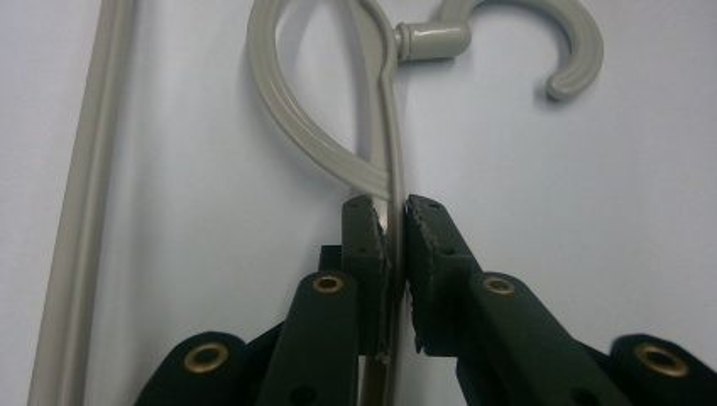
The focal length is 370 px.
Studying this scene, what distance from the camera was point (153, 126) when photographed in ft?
0.438

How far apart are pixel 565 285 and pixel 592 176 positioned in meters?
0.044

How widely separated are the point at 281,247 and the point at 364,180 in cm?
3.1

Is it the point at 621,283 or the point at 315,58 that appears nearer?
the point at 621,283

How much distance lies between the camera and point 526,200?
0.133 meters

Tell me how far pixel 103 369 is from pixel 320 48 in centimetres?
12.9

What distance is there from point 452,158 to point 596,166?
0.055 m

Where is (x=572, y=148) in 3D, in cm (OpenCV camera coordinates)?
(8.2, -2.1, 14.1)

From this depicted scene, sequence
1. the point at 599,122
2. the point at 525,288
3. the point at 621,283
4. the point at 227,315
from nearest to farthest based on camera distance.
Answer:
1. the point at 525,288
2. the point at 227,315
3. the point at 621,283
4. the point at 599,122

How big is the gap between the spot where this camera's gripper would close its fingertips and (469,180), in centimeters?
4.1

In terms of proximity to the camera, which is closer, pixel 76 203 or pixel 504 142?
pixel 76 203

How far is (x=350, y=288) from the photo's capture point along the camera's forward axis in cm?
7.0

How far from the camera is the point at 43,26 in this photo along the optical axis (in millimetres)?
162

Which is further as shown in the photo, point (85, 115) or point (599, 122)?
point (599, 122)

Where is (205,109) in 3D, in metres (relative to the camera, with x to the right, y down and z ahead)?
(-0.059, -0.036, 0.140)

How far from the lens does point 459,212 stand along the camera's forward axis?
0.130 m

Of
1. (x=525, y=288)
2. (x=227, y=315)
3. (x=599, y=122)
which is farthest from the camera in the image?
(x=599, y=122)

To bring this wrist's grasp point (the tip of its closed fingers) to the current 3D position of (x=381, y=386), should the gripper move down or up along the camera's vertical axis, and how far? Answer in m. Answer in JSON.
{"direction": "down", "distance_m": 0.035}

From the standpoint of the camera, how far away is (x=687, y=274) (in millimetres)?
125

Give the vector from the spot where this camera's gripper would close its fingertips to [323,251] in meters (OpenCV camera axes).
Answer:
(-0.018, 0.004, -0.025)

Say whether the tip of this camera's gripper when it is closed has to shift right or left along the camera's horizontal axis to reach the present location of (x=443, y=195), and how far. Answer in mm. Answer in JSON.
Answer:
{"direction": "right", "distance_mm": 21}

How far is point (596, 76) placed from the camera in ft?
0.480

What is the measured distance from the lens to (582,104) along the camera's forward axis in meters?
0.147

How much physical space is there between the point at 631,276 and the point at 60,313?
171 millimetres

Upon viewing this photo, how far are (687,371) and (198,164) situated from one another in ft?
0.433

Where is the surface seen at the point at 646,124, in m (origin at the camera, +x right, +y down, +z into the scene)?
(0.115, -0.031, 0.145)

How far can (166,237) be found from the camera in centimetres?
12.7
